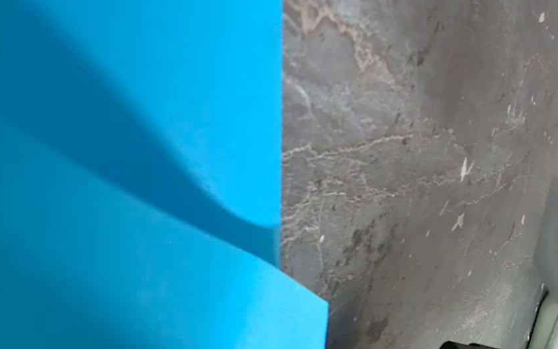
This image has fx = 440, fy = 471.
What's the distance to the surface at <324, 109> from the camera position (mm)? around 107 millimeters
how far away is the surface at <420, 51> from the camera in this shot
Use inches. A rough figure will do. around 5 inches
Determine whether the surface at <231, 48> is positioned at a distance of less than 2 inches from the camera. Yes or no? no
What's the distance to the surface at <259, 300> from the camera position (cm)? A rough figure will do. around 9 centimeters
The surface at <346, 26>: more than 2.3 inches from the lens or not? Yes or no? yes
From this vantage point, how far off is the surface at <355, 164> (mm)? around 123 millimeters
